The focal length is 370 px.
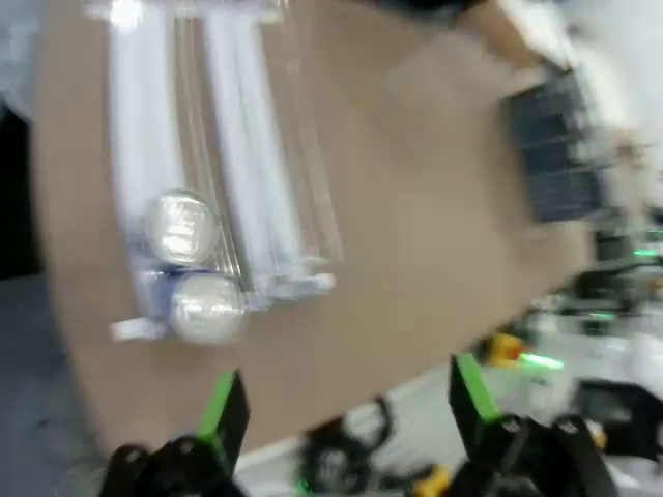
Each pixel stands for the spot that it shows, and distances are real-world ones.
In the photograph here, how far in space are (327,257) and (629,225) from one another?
8.913 feet

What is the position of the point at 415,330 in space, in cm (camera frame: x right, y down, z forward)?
(11.0, 9.0, 52.4)

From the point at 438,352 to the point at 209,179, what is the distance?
0.404 meters

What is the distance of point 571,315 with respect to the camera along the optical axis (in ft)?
8.681

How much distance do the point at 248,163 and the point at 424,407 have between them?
0.577m

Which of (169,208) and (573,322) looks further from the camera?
(573,322)

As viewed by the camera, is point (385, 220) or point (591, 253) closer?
point (385, 220)

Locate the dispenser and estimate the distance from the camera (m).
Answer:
[258,155], 0.405 m

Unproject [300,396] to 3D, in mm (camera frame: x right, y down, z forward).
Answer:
(-45, 151, 423)

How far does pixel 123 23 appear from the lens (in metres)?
0.315

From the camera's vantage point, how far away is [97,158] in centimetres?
31.2

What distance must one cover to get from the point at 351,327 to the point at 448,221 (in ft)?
0.806

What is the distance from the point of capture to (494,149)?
2.235ft

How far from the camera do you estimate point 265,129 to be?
413mm

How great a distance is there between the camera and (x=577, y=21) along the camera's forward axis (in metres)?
3.084

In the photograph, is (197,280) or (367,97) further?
(367,97)

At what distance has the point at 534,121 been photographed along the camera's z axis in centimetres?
66.4

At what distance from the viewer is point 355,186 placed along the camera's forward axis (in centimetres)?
48.3

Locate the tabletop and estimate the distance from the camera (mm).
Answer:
(415,258), 534 mm
